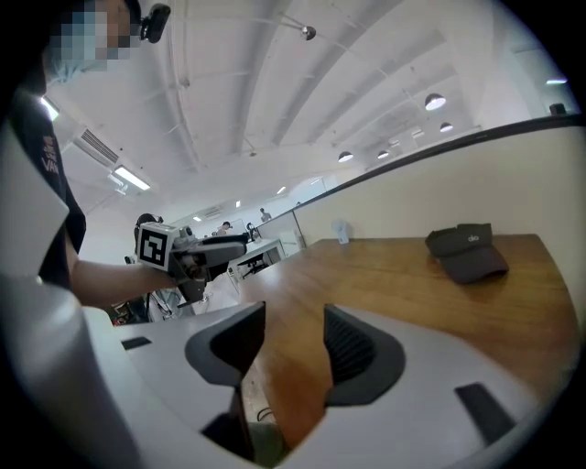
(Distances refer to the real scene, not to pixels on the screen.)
line length point (189, 286) to point (403, 315) ... 0.37 m
range to point (403, 315) ... 0.18 m
point (247, 138) camera depth ... 3.34 m
camera proximity point (189, 286) vs point (201, 220) ... Point (189, 286)
point (276, 158) camera depth ... 4.28 m
range point (201, 220) to point (247, 138) ... 3.40 m
measured depth of point (195, 188) ... 3.67 m
